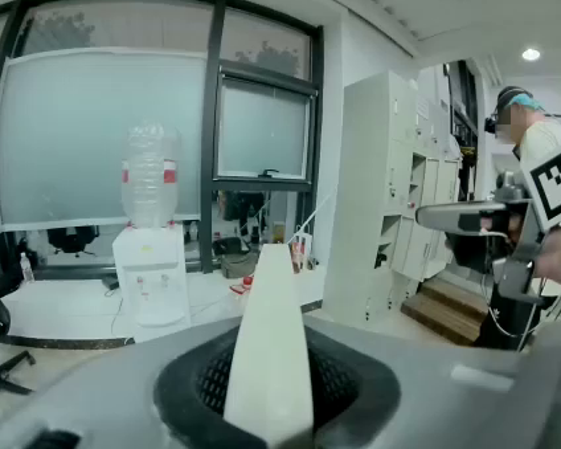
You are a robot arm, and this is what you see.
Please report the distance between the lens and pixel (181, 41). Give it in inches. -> I'd estimate 40.0 inches.
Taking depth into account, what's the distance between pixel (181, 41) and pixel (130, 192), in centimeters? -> Best guess: 122.7 centimeters.
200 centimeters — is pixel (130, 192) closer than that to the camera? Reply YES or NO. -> YES.
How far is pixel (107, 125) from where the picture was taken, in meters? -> Around 0.953 meters.
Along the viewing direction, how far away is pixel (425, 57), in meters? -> It's roughly 1.657 meters from the lens.
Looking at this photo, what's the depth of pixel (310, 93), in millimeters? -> Estimated at 1504 millimeters.
